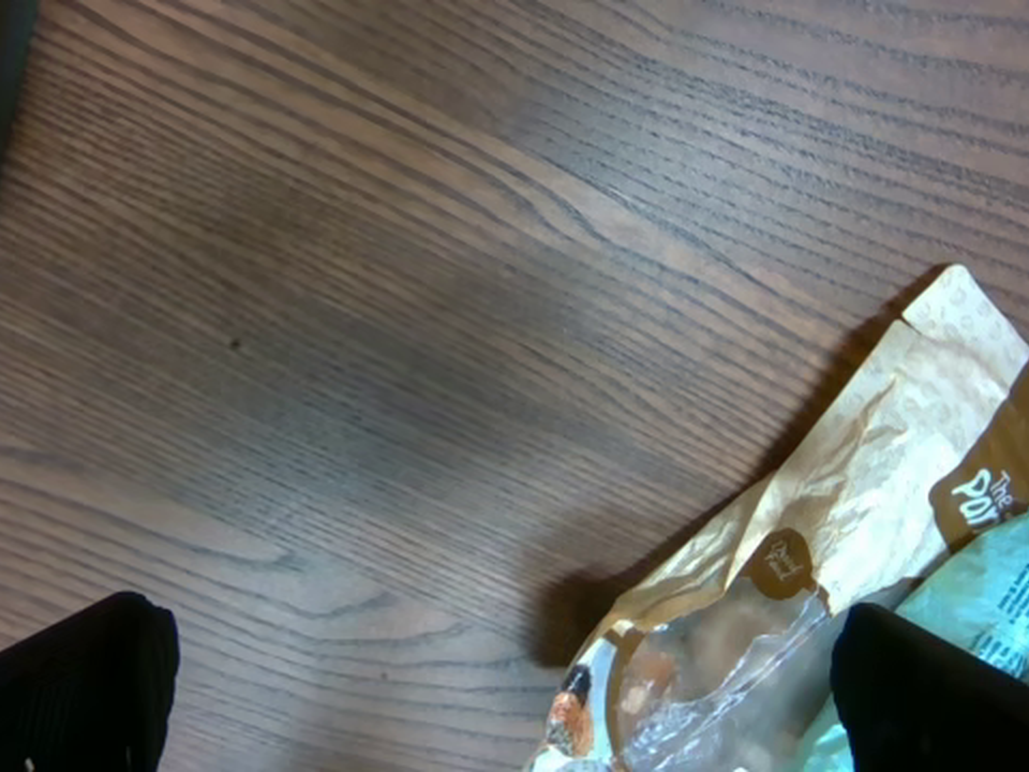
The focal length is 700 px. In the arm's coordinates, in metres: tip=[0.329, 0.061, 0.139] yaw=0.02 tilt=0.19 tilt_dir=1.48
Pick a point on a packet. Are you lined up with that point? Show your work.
Packet: pixel (950, 440)
Where the gripper would land: (485, 374)
Offset right in the picture ≈ 0.149 m
Offset up in the picture ≈ -0.015 m
Picture right, in the arm's axes = (cos(yaw), sin(yaw)) = (cos(0.02), sin(0.02)) = (1.000, 0.020)
Picture up, in the arm's axes = (-sin(yaw), cos(yaw)) = (-0.020, 1.000)
Move = offset right × picture right + offset up × picture up = 0.149 × (1.000, 0.020) + (-0.015) × (-0.020, 1.000) = (0.149, -0.012) m
New position = tip + move = (0.329, 0.061) + (0.149, -0.012) = (0.478, 0.049) m
Distance to move = √(0.149² + (-0.012)²) = 0.149 m
Lined up (within 0.02 m)? 0.149 ≥ 0.02, so no
